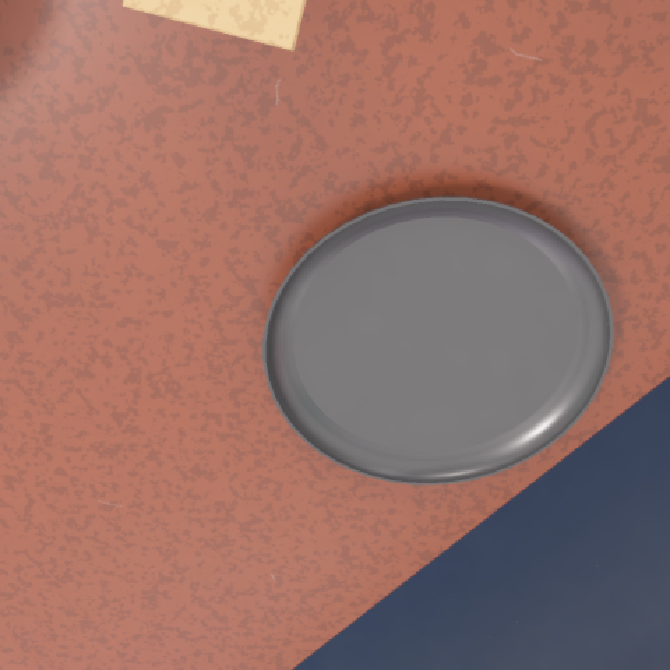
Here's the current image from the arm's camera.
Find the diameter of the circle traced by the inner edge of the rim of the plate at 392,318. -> 13.6 cm
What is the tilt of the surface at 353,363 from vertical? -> 90 deg
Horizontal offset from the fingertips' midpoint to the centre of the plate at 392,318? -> 12.6 cm
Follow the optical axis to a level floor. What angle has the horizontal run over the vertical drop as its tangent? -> 33 deg
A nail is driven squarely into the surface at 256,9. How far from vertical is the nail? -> 0 deg
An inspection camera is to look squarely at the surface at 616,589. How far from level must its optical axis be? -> 0 deg
